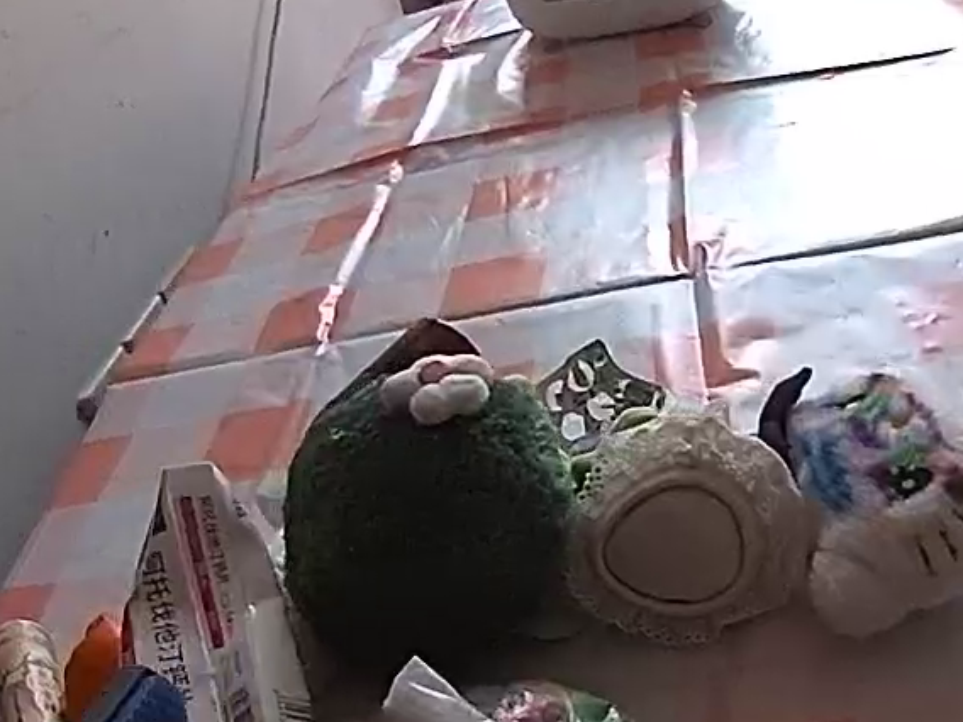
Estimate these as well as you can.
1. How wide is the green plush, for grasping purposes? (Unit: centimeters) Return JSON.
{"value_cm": 10.1}
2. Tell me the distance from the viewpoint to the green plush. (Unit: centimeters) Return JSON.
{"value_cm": 29.7}
